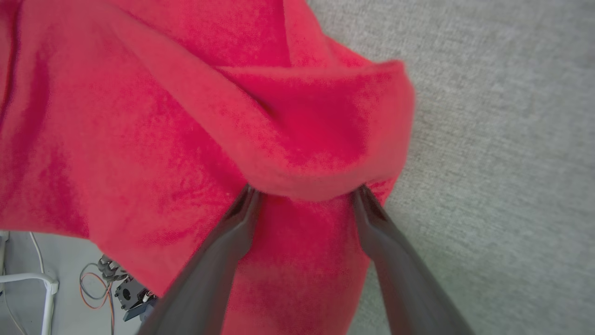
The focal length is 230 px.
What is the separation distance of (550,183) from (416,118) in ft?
0.152

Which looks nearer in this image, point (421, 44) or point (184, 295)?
point (184, 295)

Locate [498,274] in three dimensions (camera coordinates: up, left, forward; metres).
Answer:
(-0.039, -0.073, 0.079)

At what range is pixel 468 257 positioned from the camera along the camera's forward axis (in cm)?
8.1

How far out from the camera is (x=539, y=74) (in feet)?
0.222

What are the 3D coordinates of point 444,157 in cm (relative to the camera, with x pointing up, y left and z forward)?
(0.3, -5.3, 8.0)

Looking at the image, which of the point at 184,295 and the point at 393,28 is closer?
the point at 184,295

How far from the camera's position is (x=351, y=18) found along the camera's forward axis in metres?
0.086

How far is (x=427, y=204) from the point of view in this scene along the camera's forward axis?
0.277ft

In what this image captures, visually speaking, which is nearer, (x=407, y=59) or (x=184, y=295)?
(x=184, y=295)

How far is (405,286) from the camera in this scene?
0.201ft

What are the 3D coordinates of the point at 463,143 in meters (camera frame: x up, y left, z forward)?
(0.008, -0.058, 0.077)

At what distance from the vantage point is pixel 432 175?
83mm

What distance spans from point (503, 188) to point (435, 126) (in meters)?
0.030

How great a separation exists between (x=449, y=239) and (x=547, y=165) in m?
0.039

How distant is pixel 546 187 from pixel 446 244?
0.119ft

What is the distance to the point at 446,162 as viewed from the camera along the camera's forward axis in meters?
0.080

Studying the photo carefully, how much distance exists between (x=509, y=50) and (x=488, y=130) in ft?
0.086

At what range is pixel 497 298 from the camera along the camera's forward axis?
0.261 feet

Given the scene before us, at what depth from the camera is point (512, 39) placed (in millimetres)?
69

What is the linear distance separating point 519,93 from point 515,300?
2.86 inches
